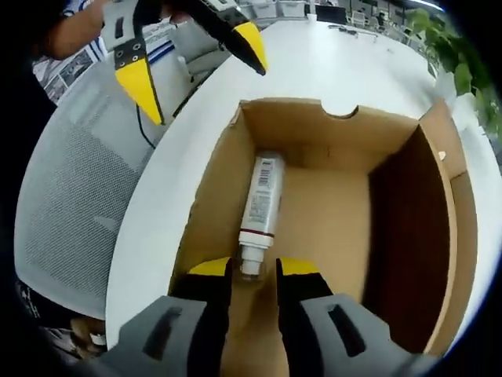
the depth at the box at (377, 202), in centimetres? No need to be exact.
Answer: roughly 14 centimetres
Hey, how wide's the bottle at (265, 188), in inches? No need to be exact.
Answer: roughly 1 inch
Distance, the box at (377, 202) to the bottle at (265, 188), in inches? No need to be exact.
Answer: roughly 5 inches
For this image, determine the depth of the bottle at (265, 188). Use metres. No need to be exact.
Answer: roughly 0.14 metres
